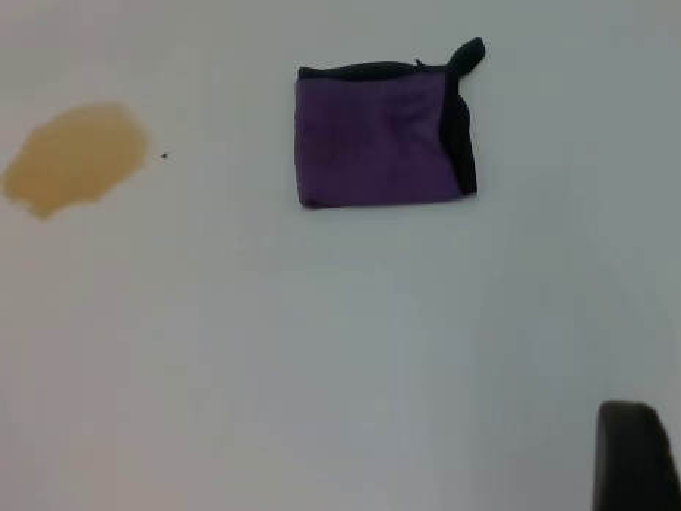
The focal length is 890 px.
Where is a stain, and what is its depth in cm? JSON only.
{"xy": [73, 157], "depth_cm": 58.2}
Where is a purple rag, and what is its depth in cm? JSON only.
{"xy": [384, 135], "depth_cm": 57.6}
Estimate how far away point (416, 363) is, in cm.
49.8
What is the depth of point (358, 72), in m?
0.609
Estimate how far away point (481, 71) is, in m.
0.614
